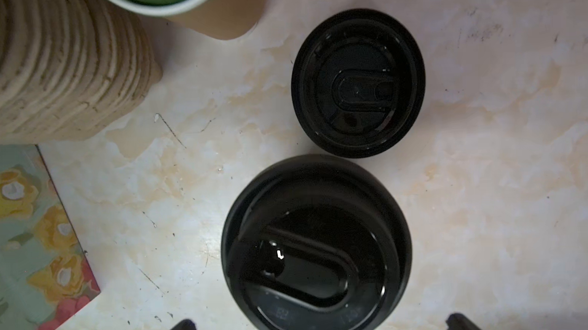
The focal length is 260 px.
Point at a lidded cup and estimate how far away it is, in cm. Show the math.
Pixel: (316, 251)
Edges: (252, 180), (379, 324)
Apparent size = √((379 − 252)² + (324 − 180)²) = 192 px
Actual size ≈ 8.2 cm
Depth = focal length × actual size ÷ apparent size = 260 × 8.2 ÷ 192 = 11.1 cm
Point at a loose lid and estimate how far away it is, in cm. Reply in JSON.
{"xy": [357, 83], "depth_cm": 18.9}
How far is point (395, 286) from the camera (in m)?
0.108
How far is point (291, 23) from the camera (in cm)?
20.1
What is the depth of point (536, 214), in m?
0.227
